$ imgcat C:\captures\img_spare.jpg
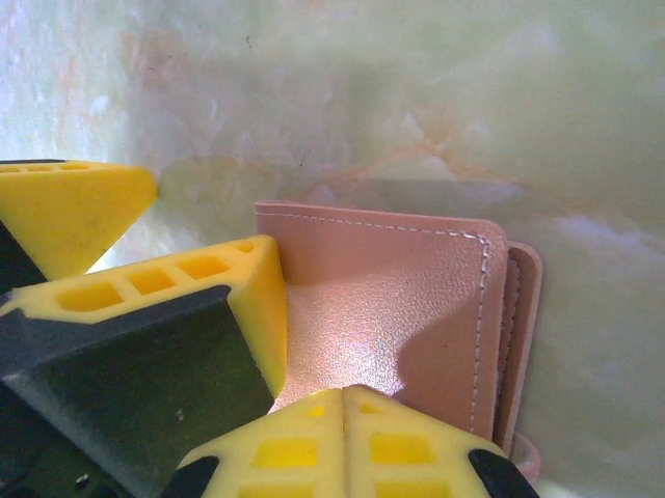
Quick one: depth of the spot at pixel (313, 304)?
11.1 cm
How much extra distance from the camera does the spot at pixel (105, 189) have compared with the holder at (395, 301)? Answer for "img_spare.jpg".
7.2 cm
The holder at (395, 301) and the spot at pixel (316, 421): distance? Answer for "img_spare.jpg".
3.2 cm
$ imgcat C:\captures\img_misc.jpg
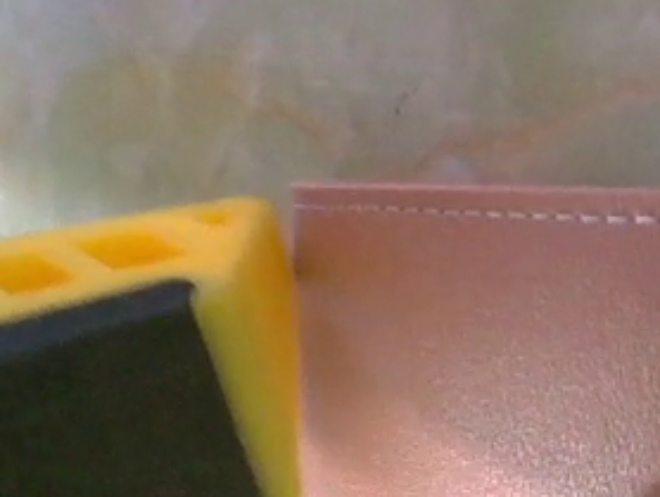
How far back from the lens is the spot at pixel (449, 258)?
11.2 cm
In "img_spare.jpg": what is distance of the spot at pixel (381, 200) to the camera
10.1 cm
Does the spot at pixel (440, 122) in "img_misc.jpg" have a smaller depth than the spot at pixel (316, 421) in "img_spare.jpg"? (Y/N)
N
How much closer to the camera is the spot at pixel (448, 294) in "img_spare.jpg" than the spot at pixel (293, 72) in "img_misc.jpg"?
5.3 cm
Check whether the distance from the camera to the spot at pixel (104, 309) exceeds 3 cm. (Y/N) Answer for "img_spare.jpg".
Y
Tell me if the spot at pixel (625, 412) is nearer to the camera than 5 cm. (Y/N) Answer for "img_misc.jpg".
N
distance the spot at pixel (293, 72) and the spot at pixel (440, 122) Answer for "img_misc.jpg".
2.8 cm
